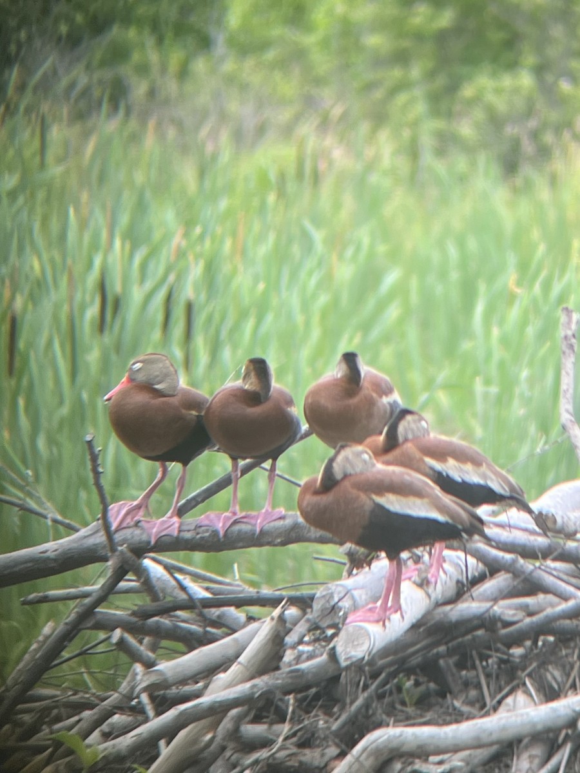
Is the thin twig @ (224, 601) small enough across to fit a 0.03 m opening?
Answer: yes
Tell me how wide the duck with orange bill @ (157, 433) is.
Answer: Close to 0.16 m.
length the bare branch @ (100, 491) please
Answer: It measures roughly 0.19 m.
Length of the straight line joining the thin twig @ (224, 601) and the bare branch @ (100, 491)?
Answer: Roughly 0.37 m in a straight line.
